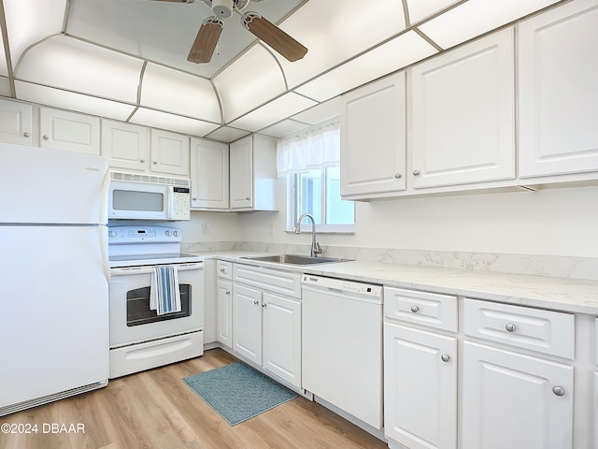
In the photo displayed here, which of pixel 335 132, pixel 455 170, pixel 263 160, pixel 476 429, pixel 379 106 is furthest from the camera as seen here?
pixel 263 160

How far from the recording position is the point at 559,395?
3.61ft

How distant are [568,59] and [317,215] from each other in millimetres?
2034

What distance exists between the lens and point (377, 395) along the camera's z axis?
1645 millimetres

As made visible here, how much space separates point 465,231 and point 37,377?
2833 millimetres

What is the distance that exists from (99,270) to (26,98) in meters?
1.40

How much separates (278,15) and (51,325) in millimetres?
2398

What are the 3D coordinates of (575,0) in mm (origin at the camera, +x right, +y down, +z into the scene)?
(1146, -929, 1333)

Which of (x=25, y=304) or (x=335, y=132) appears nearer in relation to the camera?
(x=25, y=304)

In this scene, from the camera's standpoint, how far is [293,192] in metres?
3.32

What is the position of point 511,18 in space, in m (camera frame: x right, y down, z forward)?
(0.98, -0.95, 1.47)

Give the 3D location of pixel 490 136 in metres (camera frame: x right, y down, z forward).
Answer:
(0.94, -0.44, 1.59)

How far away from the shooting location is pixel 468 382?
1.32 meters

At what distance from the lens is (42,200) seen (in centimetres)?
205

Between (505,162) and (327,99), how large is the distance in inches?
51.4

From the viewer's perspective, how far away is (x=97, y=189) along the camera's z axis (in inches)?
88.7

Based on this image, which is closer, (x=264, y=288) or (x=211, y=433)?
(x=211, y=433)

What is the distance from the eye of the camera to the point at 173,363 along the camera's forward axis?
2707 millimetres

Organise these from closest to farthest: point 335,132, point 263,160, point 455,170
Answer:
point 455,170, point 335,132, point 263,160

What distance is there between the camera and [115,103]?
8.25 feet

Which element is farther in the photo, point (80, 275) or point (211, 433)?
point (80, 275)

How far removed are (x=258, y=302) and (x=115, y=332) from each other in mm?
1097

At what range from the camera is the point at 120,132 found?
285 centimetres
